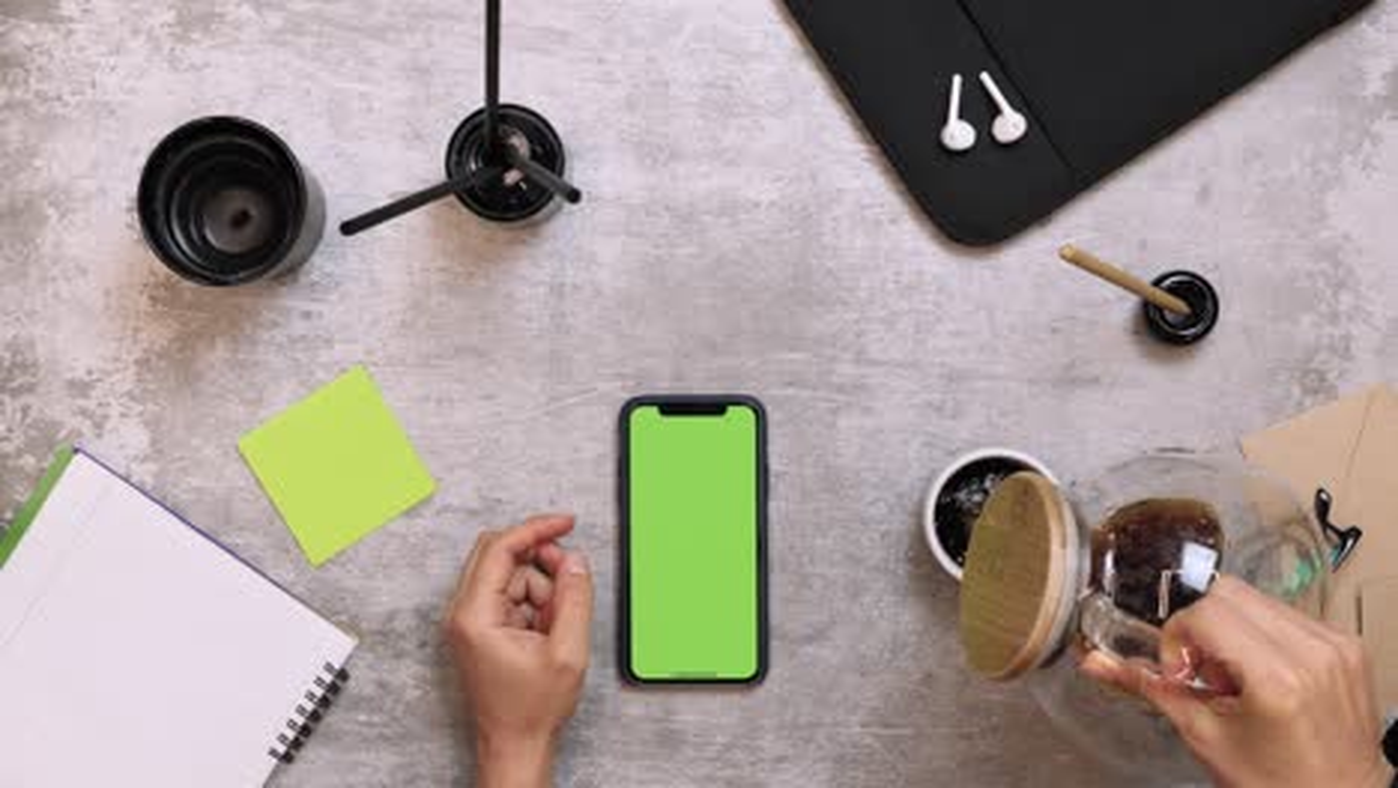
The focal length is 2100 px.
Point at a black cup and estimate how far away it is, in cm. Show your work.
Pixel: (228, 204)
Edge pixels: (141, 171), (321, 234)
Apparent size = √((321 − 141)² + (234 − 171)²) = 191 px
Actual size ≈ 9.5 cm
Distance = focal length × actual size ÷ apparent size = 2100 × 9.5 ÷ 191 = 104.5 cm
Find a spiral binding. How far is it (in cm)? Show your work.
Pixel: (309, 711)
Edge pixels: (276, 759), (339, 667)
Apparent size = √((339 − 276)² + (759 − 667)²) = 112 px
Actual size ≈ 5.8 cm
Distance = focal length × actual size ÷ apparent size = 2100 × 5.8 ÷ 112 = 108.8 cm
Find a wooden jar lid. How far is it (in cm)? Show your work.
Pixel: (1017, 577)
Edge pixels: (1002, 679), (1035, 476)
Apparent size = √((1035 − 1002)² + (679 − 476)²) = 206 px
Actual size ≈ 8.9 cm
Distance = focal length × actual size ÷ apparent size = 2100 × 8.9 ÷ 206 = 90.7 cm
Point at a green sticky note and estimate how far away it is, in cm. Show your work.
Pixel: (336, 467)
Edge pixels: (327, 386), (345, 547)
Apparent size = √((345 − 327)² + (547 − 386)²) = 162 px
Actual size ≈ 8.4 cm
Distance = focal length × actual size ÷ apparent size = 2100 × 8.4 ÷ 162 = 108.9 cm
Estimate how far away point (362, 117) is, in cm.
108.8
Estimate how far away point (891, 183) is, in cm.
108.6
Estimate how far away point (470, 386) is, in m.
1.087
